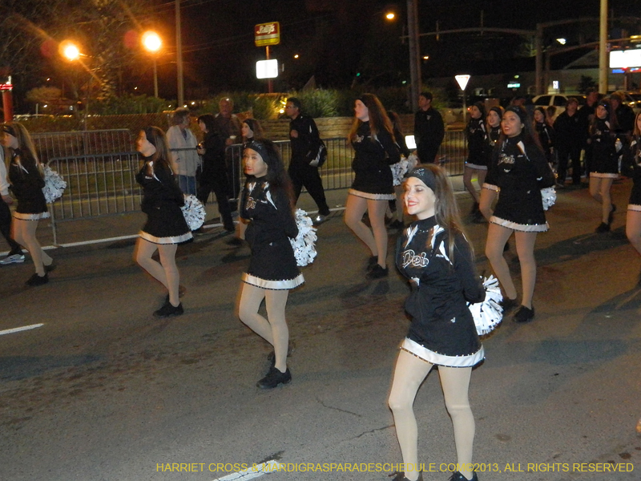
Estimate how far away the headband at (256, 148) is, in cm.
548.0
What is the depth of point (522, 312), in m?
7.162
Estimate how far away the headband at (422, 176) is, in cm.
400.0
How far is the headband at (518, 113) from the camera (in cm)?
675.0
